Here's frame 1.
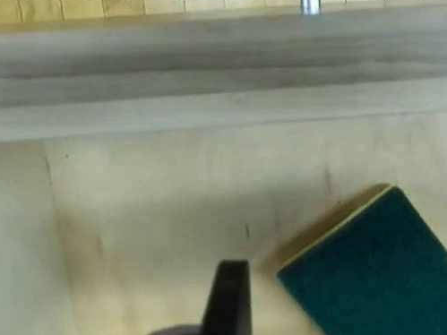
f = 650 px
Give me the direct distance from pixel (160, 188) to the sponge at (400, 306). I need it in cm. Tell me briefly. Approximately 12.3 cm.
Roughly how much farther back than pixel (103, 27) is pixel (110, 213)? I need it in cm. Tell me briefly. 12.4 cm.
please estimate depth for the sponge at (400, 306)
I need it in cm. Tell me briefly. Around 29.2 cm.
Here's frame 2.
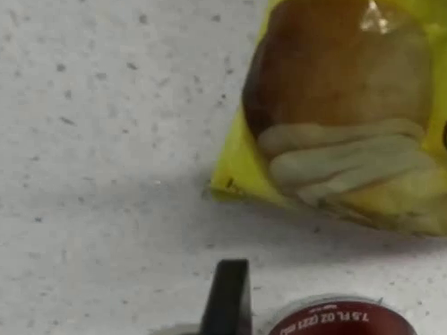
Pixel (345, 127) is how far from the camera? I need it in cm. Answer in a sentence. I'd say 13.5 cm.
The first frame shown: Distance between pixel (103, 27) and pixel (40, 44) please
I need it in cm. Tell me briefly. Roughly 1.7 cm in a straight line.
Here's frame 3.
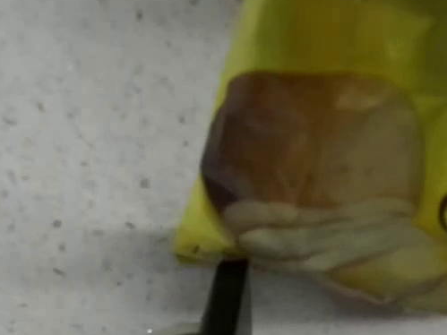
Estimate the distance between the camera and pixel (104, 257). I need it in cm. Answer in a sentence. The camera is 17.4 cm from pixel (104, 257).
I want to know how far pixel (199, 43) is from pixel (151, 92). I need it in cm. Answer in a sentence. It's about 1.6 cm.
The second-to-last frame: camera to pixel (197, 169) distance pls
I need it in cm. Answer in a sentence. It's about 19.2 cm away.
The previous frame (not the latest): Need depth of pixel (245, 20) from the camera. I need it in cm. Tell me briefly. Around 16.4 cm.
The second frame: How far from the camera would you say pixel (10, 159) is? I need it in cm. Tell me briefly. Depth: 19.5 cm.
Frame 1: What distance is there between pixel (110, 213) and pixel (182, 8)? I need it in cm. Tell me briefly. Straight line: 70.4 cm.
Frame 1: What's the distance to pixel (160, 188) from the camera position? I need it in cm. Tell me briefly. About 30.6 cm from the camera.
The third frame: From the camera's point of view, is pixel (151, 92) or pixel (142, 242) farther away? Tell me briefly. Probably pixel (142, 242).
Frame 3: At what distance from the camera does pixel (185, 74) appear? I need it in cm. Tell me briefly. About 14.5 cm from the camera.
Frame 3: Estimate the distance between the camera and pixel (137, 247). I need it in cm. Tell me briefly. 17.2 cm from the camera.
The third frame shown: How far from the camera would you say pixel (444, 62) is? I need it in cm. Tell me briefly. Depth: 9.7 cm.
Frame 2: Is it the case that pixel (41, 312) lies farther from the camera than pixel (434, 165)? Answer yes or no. Yes
